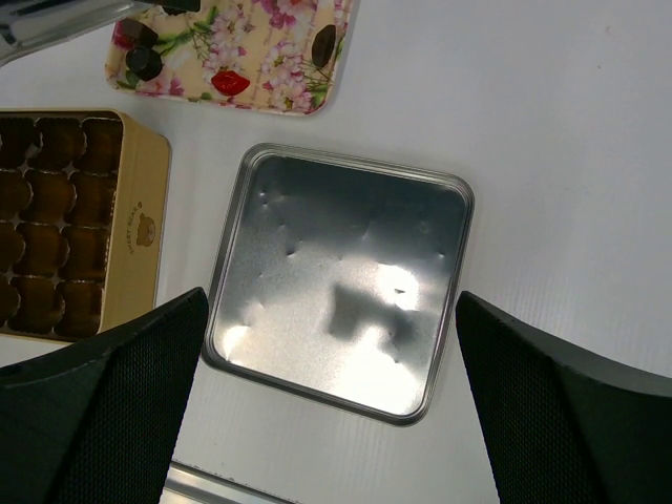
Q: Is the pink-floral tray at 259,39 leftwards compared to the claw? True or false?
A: True
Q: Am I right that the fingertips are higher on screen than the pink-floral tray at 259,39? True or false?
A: False
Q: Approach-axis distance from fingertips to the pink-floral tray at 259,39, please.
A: 11 in
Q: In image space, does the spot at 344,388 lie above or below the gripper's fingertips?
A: Below
